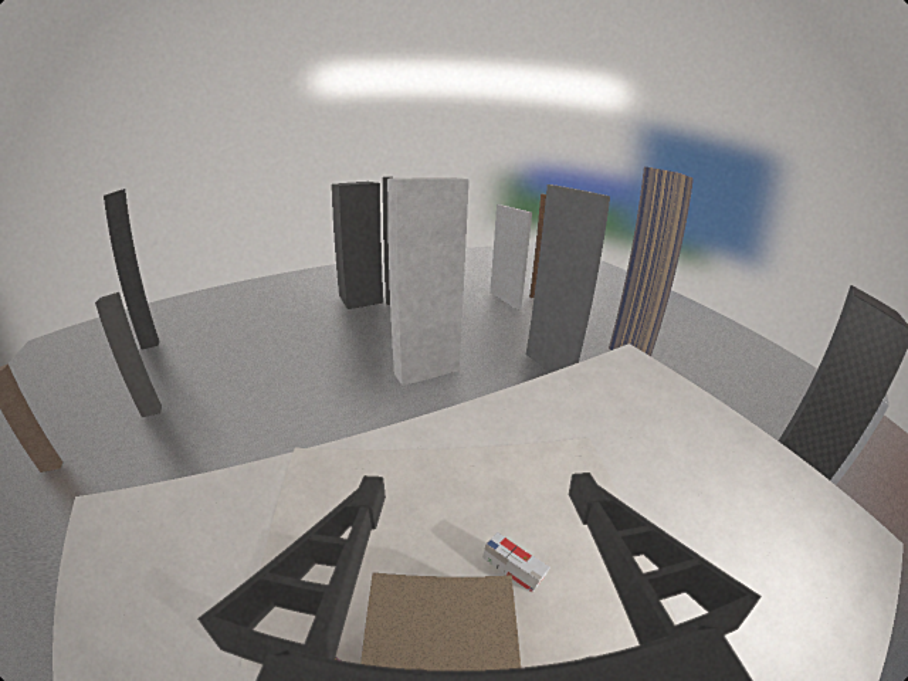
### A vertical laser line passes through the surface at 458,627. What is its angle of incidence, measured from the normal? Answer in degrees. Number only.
0

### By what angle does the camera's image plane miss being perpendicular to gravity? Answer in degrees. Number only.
61

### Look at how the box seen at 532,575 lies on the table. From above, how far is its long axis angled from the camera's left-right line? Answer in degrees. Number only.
43

